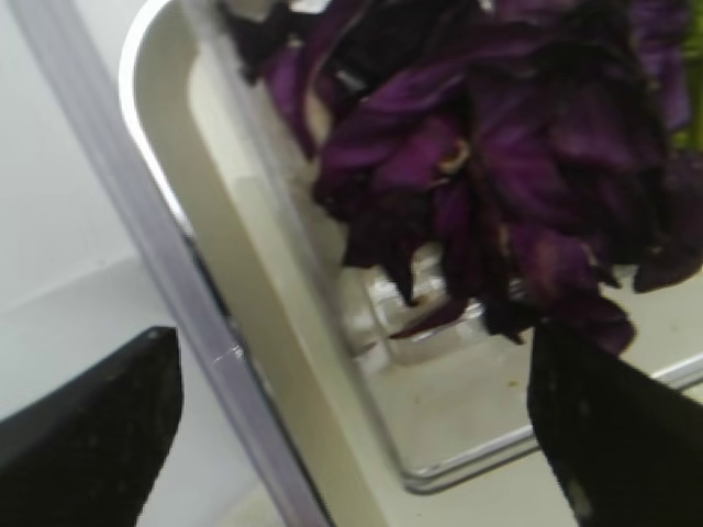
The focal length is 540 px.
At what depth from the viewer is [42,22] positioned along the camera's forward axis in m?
0.149

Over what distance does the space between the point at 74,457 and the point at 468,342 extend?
128 millimetres

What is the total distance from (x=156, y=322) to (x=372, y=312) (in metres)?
0.069

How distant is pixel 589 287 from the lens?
152 millimetres

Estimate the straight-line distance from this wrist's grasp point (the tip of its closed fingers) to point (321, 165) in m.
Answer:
0.051

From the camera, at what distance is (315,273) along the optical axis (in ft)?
0.564

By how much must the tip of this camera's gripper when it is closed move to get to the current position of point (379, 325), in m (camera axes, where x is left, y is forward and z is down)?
(-0.008, 0.055, 0.001)

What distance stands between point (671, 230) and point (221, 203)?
0.413 feet

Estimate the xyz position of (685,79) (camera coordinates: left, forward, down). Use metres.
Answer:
(-0.087, 0.142, -0.042)

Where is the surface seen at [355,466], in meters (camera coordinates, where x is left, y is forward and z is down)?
(-0.001, 0.188, 0.079)

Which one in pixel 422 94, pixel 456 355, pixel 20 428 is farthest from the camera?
pixel 456 355

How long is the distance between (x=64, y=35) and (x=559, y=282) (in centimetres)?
15.3

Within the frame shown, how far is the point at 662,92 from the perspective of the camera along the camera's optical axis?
14.2cm

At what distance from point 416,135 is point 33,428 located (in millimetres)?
101

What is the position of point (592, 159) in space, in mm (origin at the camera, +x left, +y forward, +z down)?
(-64, 145, -21)

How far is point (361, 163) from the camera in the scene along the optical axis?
0.138m

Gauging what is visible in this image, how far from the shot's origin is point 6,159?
0.521 ft

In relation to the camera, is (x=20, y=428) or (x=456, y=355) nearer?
(x=20, y=428)

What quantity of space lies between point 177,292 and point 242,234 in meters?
0.027

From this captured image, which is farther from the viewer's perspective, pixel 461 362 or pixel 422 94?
pixel 461 362

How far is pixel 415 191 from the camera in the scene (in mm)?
143

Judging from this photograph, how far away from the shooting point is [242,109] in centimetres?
15.7

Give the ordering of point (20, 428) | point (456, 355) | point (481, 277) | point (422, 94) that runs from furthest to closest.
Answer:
1. point (456, 355)
2. point (481, 277)
3. point (422, 94)
4. point (20, 428)

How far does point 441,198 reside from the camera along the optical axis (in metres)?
0.146

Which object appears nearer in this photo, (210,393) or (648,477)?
(648,477)

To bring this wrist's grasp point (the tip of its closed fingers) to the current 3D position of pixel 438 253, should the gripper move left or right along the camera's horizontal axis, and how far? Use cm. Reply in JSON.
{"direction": "right", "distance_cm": 2.5}

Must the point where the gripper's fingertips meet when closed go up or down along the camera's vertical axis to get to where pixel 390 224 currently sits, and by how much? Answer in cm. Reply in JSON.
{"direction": "up", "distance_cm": 3.2}
